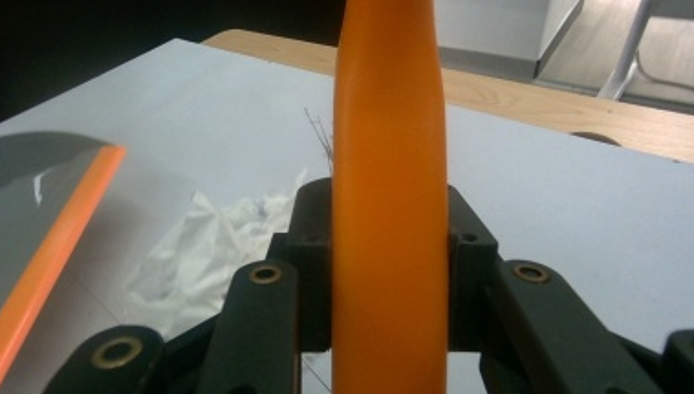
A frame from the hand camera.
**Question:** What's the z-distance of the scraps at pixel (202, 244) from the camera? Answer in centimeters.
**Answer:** 20.6cm

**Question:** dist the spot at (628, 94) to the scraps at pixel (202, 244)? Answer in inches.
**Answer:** 67.0in

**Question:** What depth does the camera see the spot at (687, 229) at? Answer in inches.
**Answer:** 9.5in

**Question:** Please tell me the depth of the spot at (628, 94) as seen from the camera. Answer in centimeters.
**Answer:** 144.6cm

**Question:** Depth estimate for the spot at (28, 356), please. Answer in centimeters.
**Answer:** 22.5cm

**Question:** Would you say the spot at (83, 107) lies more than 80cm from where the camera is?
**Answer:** no

